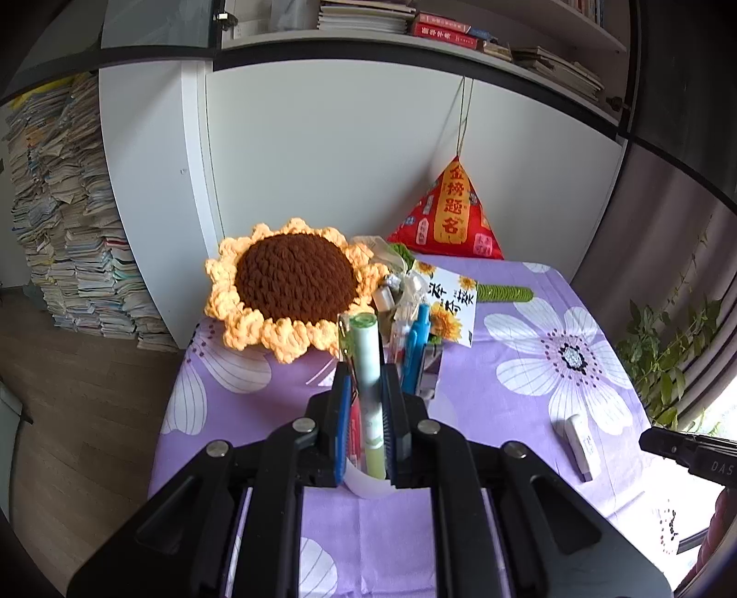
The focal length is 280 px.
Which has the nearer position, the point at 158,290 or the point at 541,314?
the point at 541,314

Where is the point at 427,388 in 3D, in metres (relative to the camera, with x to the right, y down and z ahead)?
(0.034, 0.053, 0.161)

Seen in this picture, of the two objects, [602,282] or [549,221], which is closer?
[549,221]

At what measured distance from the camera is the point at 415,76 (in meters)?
0.404

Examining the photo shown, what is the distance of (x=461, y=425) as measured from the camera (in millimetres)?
240

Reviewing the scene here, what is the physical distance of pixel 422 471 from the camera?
6.8 cm

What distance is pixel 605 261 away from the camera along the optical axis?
2.238 ft

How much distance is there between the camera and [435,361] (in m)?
0.152

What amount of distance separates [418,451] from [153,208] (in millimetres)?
658

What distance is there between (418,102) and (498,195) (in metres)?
0.291

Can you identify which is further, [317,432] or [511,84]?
[511,84]

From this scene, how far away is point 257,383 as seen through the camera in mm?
255

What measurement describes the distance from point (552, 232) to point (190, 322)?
1.068 m

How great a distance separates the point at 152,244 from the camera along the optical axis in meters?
0.509

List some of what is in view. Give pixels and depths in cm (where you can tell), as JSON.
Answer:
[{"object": "frosted plastic cup", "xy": [368, 482]}, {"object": "pale green pen", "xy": [368, 368], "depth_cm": 10.9}]

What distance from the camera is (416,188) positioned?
57.0 centimetres

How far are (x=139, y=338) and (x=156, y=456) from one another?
93.5 cm

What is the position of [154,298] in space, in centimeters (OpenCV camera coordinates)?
(-60.0, -0.5, 61.7)
